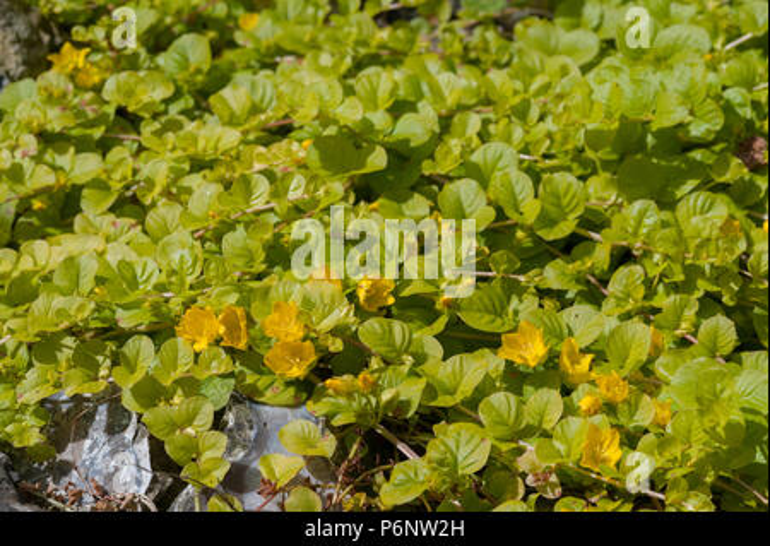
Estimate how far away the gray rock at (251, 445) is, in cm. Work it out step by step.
Opposite edges: (169, 510), (320, 419)
Actual size ≈ 7.3 cm
Size in the image = √((320 − 169)² + (510 − 419)²) = 176 px
Focal length ≈ 2470 px
Distance = focal length × actual size / size in the image = 2470 × 7.3 / 176 = 102.4 cm
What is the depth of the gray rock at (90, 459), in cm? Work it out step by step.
Opposite edges: (10, 474), (153, 473)
Actual size ≈ 6.0 cm
Size in the image = √((153 − 10)² + (474 − 473)²) = 143 px
Distance = focal length × actual size / size in the image = 2470 × 6.0 / 143 = 103.6 cm
